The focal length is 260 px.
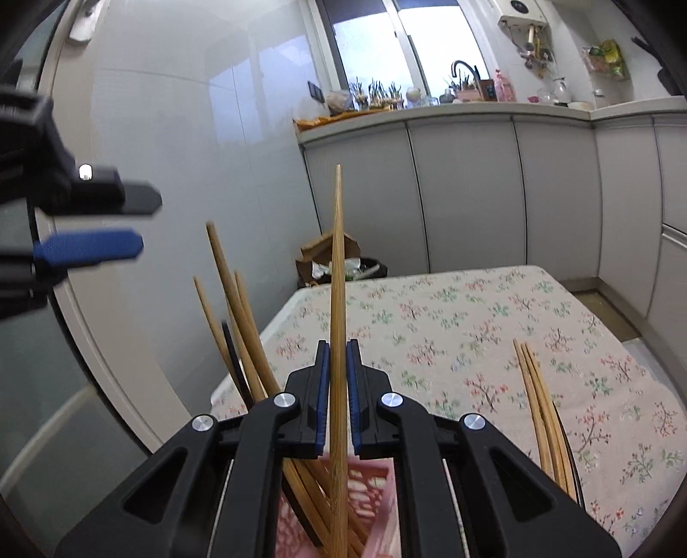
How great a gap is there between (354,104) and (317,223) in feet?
2.865

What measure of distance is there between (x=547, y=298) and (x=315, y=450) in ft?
1.564

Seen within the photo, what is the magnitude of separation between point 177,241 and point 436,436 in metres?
0.500

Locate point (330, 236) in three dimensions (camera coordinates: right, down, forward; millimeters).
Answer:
(-26, -158, 869)

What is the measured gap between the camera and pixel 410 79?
120.7cm

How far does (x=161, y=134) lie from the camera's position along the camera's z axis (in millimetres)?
358

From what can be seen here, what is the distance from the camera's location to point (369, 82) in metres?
1.242

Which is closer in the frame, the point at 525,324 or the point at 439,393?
the point at 439,393

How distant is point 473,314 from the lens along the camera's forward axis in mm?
389

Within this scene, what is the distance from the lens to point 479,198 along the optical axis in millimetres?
810

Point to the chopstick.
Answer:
(337,300)

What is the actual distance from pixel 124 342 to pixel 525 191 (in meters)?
1.119

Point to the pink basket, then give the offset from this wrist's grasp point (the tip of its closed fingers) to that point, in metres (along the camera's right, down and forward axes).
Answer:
(369,485), offset (0.017, 0.080, -0.009)

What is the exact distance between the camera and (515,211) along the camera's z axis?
0.781 m

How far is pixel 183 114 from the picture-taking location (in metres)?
0.401

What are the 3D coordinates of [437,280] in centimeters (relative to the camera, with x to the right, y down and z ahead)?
(20.7, -0.9, 52.7)

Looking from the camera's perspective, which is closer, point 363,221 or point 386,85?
point 363,221

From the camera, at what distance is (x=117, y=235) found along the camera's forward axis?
94 mm

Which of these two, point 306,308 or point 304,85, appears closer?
point 306,308
